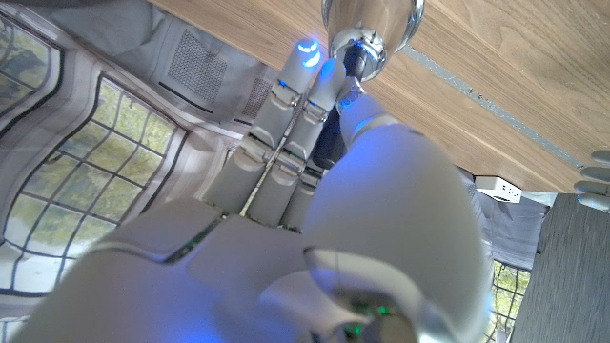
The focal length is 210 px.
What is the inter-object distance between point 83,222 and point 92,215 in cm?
1.5

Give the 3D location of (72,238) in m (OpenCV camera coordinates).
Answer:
(-0.391, 0.092, 0.351)

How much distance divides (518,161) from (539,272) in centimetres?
145.3

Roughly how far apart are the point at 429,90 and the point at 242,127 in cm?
40.4

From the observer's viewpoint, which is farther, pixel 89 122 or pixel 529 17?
pixel 89 122

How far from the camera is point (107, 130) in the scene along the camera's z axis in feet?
1.38

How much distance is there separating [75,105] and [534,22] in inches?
28.70

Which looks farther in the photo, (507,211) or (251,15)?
(507,211)

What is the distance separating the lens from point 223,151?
492 mm

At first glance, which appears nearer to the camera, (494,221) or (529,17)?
(529,17)

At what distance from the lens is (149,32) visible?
0.46m

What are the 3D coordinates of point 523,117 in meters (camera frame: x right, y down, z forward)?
(0.410, -0.108, 0.404)

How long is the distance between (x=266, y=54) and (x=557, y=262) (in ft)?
6.87

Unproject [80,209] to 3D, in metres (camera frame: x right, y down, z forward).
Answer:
(-0.386, 0.047, 0.358)

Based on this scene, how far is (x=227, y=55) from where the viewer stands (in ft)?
1.68

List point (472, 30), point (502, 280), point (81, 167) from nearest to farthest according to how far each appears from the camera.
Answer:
point (472, 30) < point (81, 167) < point (502, 280)

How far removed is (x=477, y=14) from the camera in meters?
0.26

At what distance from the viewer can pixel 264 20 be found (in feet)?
1.28

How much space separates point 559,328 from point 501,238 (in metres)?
1.16

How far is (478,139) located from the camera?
52.8cm

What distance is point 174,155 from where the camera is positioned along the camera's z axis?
44.9 cm

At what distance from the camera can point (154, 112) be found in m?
0.43

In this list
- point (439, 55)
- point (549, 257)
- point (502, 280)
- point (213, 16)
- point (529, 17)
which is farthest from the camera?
point (549, 257)
